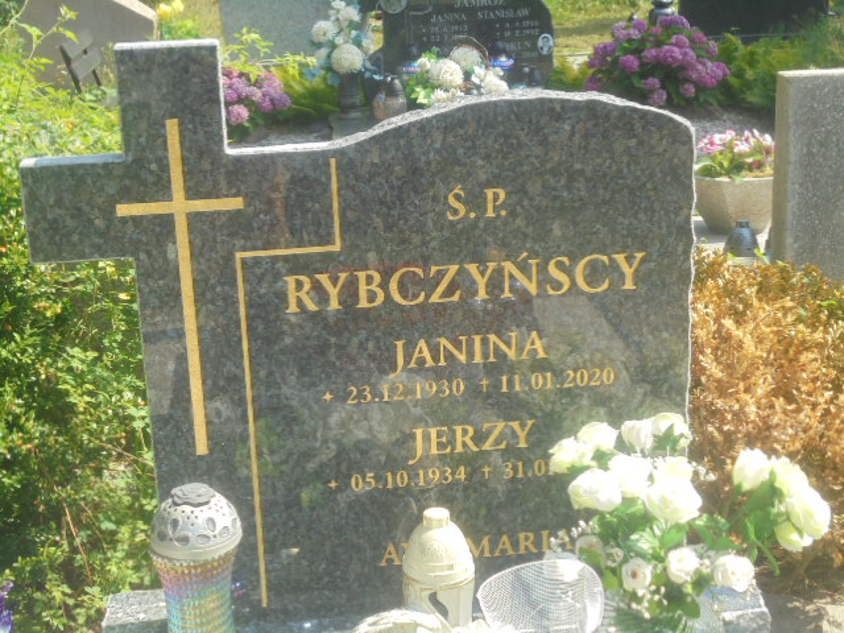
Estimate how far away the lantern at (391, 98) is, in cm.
582.9
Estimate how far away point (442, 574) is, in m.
1.893
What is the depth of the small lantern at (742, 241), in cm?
416.9
